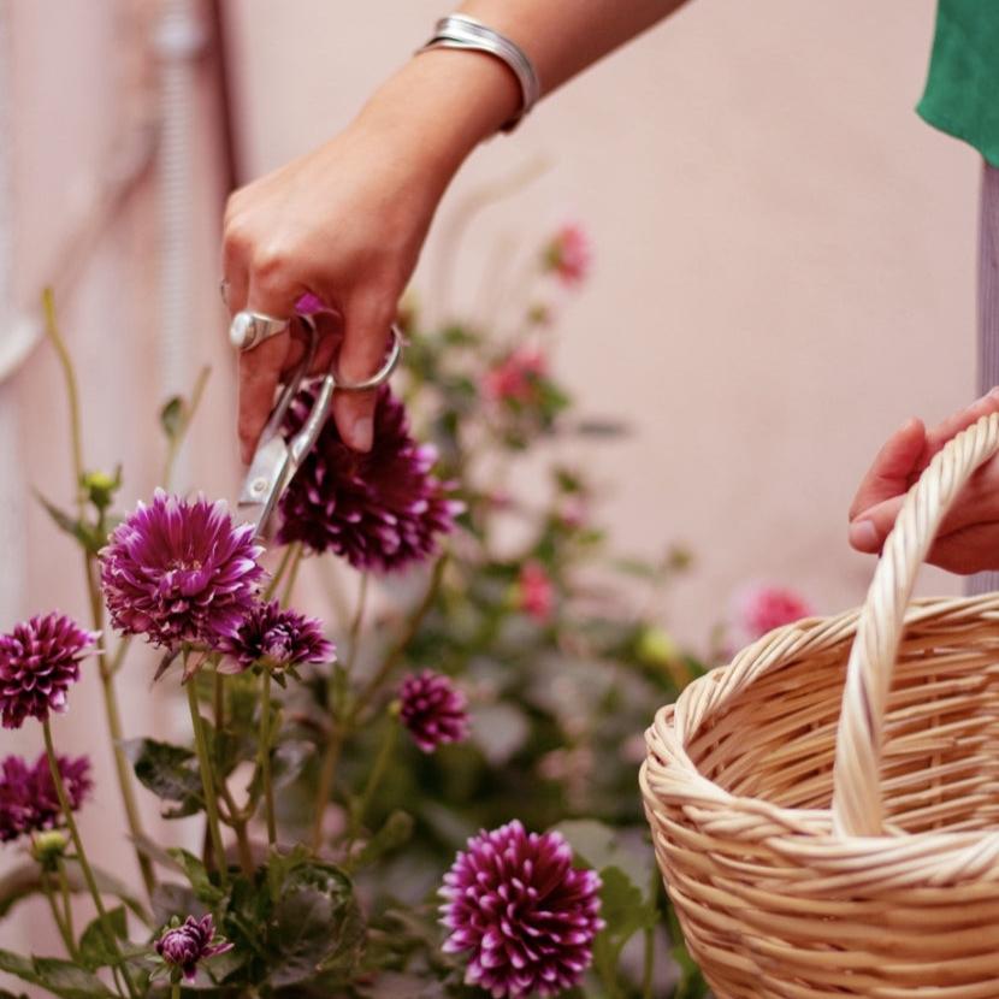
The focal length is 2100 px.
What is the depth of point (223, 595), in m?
0.76
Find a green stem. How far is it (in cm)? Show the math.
Position in the image: (118, 734)
Opposite edges: (87, 556), (149, 896)
Apparent size = √((149 - 87)² + (896 - 556)²) = 346 px
Physical size ≈ 15.5 cm
Distance = focal length × physical size / apparent size = 2100 × 15.5 / 346 = 94.1 cm
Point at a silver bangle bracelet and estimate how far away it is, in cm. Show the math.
Position in the image: (491, 46)
Opposite edges: (442, 17), (539, 96)
Apparent size = √((539 - 442)² + (96 - 17)²) = 125 px
Physical size ≈ 5.6 cm
Distance = focal length × physical size / apparent size = 2100 × 5.6 / 125 = 94.1 cm
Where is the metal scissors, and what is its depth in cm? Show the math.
Position in the image: (296, 450)
Opposite edges: (246, 510), (392, 325)
Apparent size = √((392 - 246)² + (510 - 325)²) = 236 px
Physical size ≈ 9.9 cm
Distance = focal length × physical size / apparent size = 2100 × 9.9 / 236 = 88.1 cm
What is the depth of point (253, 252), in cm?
88.5
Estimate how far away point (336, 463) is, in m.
0.90
